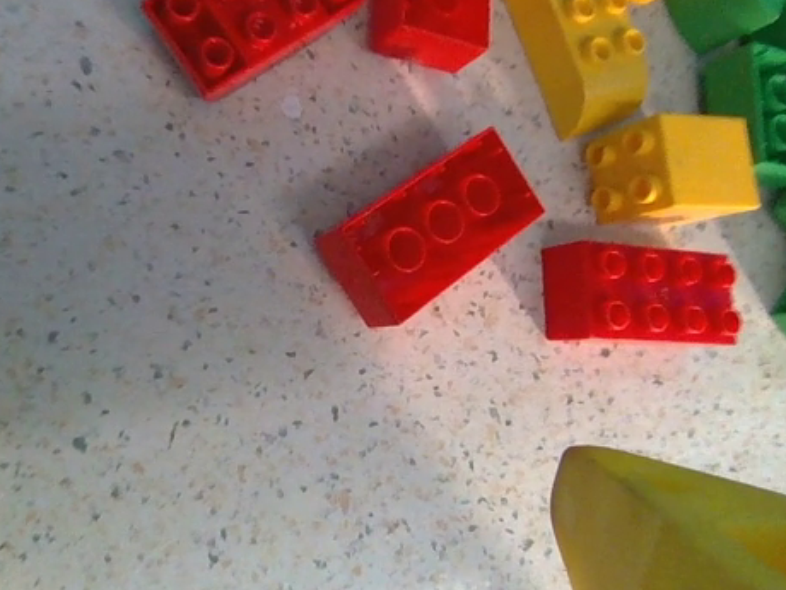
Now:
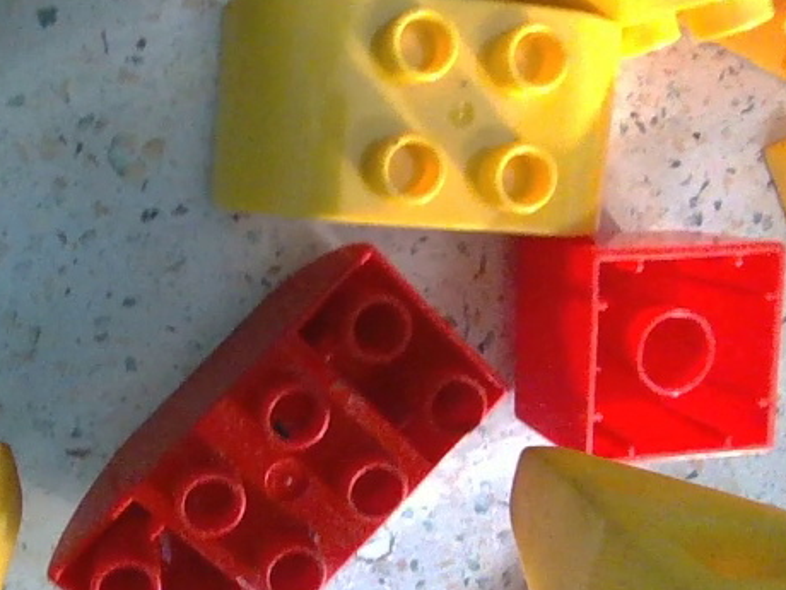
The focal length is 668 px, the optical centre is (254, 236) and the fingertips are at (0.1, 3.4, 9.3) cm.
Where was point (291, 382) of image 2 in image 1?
out of view
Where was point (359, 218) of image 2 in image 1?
out of view
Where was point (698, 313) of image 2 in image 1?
out of view
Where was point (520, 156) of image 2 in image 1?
out of view
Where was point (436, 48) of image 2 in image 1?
out of view
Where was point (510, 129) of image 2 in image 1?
out of view
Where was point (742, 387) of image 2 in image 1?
[474, 21]
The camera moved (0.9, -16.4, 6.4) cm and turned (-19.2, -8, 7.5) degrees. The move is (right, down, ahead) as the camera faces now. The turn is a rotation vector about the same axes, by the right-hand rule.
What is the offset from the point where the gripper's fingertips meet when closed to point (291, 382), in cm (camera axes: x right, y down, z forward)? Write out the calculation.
In image 1: out of view, so can't triangulate
Depth ≈ 9.0 cm
Right of the camera = (x - centre x) * depth / focal length = (291 - 254) * 9.0 / 668 = 0.5 cm
Down from the camera = (y - centre y) * depth / focal length = (382 - 236) * 9.0 / 668 = 2.0 cm
From the fingertips = (right, down, depth) - fingertips = (0.5, 2.0, 9.0) - (0.1, 3.4, 9.3) = (0.4, -1.4, -0.3) cm
Would the fingertips close on that exact spot? maybe
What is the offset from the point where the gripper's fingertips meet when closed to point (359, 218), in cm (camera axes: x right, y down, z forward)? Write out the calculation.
In image 1: out of view, so can't triangulate
Depth ≈ 9.0 cm
Right of the camera = (x - centre x) * depth / focal length = (359 - 254) * 9.0 / 668 = 1.4 cm
Down from the camera = (y - centre y) * depth / focal length = (218 - 236) * 9.0 / 668 = -0.2 cm
From the fingertips = (right, down, depth) - fingertips = (1.4, -0.2, 9.0) - (0.1, 3.4, 9.3) = (1.3, -3.6, -0.3) cm
Would the fingertips close on that exact spot? no
